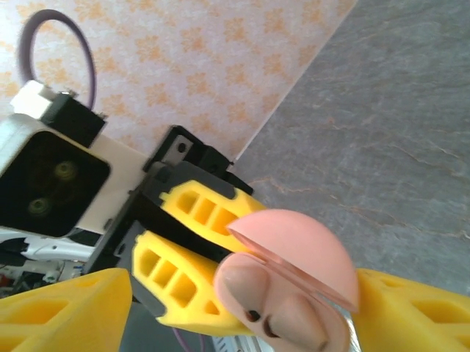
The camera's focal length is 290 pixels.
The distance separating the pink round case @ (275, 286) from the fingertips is 12 millimeters.
